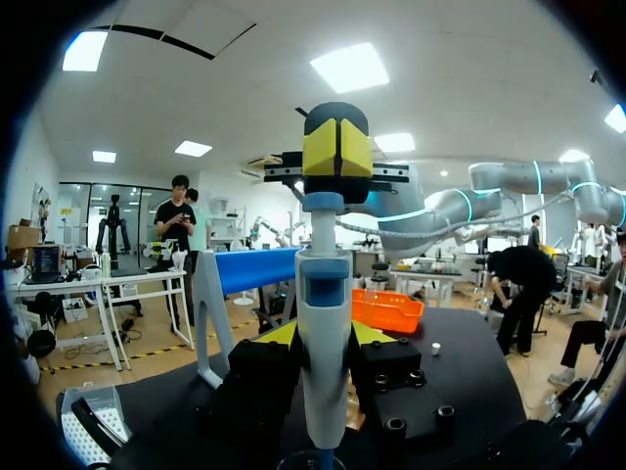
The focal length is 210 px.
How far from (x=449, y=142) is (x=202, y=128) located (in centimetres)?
386.5

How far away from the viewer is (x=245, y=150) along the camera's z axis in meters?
3.35

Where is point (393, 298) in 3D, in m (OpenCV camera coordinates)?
(0.264, 0.198, 0.731)

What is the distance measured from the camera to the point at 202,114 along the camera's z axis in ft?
6.59

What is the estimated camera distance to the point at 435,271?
5.591 ft

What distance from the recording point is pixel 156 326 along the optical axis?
1699 millimetres

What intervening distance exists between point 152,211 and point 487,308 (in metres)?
7.05

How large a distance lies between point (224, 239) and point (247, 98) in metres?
3.43

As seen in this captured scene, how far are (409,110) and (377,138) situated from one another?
87.9 cm

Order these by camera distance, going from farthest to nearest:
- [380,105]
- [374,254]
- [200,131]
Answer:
[374,254] > [200,131] > [380,105]

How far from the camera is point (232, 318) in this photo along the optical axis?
2.34m

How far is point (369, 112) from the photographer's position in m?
2.21

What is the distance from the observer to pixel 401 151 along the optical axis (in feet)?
10.80

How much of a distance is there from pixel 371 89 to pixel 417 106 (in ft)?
2.10

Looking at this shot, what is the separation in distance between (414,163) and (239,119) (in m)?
3.15

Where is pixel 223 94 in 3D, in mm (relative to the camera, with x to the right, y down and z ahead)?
(-1136, -1722, 1704)

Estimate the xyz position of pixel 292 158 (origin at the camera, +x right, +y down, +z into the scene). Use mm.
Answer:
(-27, -77, 172)

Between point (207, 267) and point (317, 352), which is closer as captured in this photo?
point (317, 352)

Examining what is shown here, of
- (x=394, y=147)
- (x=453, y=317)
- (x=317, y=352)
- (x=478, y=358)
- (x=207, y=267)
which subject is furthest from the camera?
(x=394, y=147)

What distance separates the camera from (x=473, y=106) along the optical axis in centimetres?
154.7

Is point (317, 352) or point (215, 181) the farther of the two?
point (215, 181)

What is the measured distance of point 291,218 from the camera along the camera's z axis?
3511 millimetres
